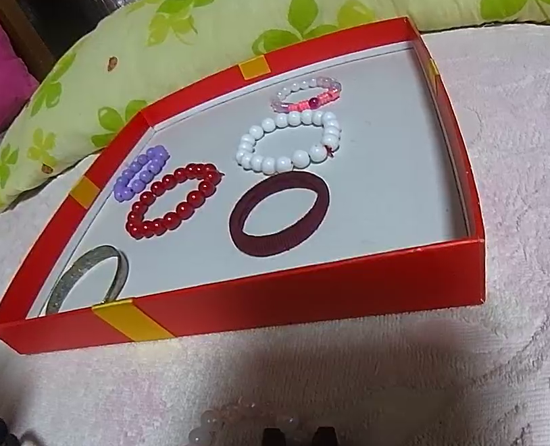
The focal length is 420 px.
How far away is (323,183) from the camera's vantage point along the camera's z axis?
19.8cm

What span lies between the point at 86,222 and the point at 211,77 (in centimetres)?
17.1

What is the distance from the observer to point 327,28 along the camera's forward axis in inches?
14.44

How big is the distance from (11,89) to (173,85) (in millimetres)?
561

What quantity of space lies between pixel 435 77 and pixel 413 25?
0.365 feet

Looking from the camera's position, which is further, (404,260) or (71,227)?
(71,227)

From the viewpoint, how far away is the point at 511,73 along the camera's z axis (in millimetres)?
246

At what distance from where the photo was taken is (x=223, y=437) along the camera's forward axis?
12.6 cm

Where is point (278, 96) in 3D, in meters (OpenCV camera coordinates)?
(0.002, -0.101, 0.316)

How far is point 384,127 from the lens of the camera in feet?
0.735

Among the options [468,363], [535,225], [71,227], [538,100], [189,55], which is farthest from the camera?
[189,55]

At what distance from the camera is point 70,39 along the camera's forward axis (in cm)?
95.0

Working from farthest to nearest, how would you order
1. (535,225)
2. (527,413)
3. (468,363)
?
(535,225) → (468,363) → (527,413)

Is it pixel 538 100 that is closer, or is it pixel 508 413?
pixel 508 413

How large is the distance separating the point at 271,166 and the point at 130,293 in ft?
0.328

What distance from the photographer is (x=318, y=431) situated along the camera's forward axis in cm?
10.5

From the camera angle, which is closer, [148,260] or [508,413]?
[508,413]

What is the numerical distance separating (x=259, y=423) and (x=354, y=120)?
0.597ft

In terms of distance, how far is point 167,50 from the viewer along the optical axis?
0.417 metres

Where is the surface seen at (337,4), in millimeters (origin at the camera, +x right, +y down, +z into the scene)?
(54, -213, 354)

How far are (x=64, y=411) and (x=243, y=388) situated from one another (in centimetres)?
10.3

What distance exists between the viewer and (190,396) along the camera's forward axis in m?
0.144

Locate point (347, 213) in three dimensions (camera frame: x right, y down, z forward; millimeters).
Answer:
(31, -5, 180)
